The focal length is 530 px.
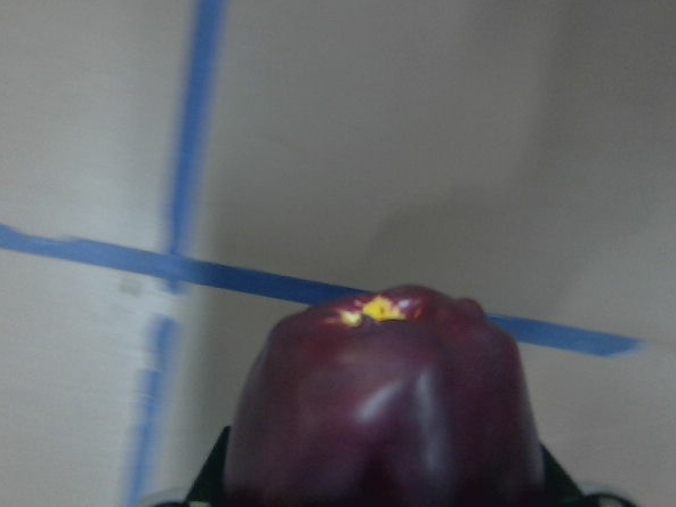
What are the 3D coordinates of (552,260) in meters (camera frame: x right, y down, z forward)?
(0.079, 0.003, 0.197)

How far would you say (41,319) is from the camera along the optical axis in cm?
21.3

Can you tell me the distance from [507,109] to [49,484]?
24.8 centimetres

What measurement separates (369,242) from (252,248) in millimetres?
44

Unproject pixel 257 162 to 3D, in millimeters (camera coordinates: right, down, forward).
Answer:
(-29, -33, 192)

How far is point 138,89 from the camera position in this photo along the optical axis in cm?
18.6

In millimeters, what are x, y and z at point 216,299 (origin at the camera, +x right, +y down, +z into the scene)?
(-48, 18, 208)

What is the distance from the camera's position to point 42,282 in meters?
0.208

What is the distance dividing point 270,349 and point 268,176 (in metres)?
0.070

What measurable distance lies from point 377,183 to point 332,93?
0.116 feet

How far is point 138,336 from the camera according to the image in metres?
0.213

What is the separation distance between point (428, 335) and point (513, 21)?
0.109 m

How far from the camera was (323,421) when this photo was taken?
12.8 cm

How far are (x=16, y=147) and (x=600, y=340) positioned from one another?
0.232 m

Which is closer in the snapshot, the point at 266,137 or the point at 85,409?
the point at 266,137

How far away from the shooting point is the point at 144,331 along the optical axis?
21.3 centimetres

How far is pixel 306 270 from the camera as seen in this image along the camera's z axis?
20.2 cm

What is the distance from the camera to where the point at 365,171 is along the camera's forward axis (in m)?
0.191

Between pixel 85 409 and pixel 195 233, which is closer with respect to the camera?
pixel 195 233

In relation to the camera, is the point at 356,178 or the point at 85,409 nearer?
the point at 356,178

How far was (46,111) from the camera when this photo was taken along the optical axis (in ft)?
0.622
